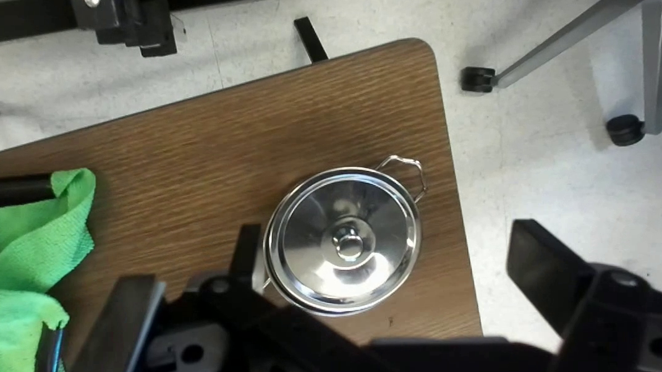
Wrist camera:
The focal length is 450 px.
**Question:** need distance the spot at 521,159 to the lid located at 317,232
In m, please.
**Answer:** 0.872 metres.

**Question:** Which of these is closer to the viewer: the lid located at 317,232 or the spot at 84,46?
**Answer:** The lid located at 317,232.

**Question:** How far away does the spot at 229,227 sit from the point where this was shot in m?
**Answer:** 0.311 metres.

**Question:** Estimate how far from the lens the spot at 521,159 is. In m, please.
**Answer:** 1.041 metres.

**Question:** what's the gap in depth from the spot at 651,300 to the spot at 284,180
In m, please.
**Answer:** 0.192 metres.

